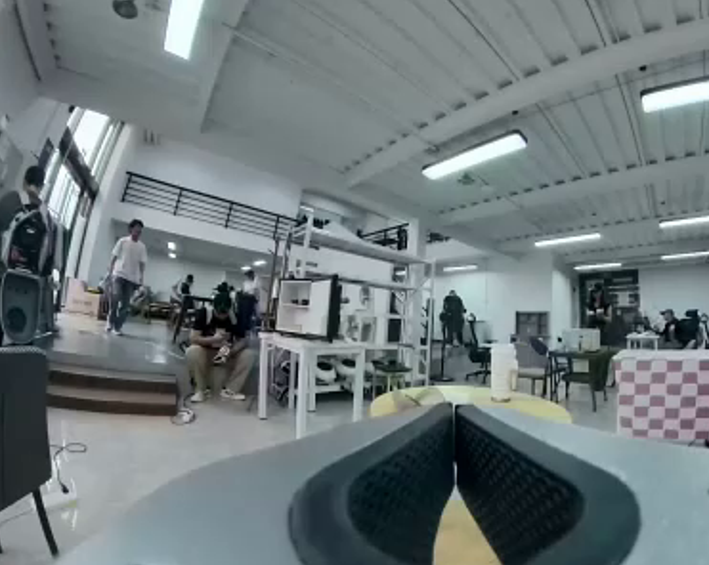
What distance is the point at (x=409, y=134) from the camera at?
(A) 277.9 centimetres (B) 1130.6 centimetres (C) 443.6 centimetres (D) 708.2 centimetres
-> A
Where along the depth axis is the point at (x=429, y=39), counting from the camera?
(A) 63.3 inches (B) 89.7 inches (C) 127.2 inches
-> A
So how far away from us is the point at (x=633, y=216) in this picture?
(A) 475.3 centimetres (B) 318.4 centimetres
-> B
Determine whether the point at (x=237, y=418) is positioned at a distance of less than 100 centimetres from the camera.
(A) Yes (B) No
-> B
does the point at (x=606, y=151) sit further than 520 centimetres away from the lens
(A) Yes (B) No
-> B
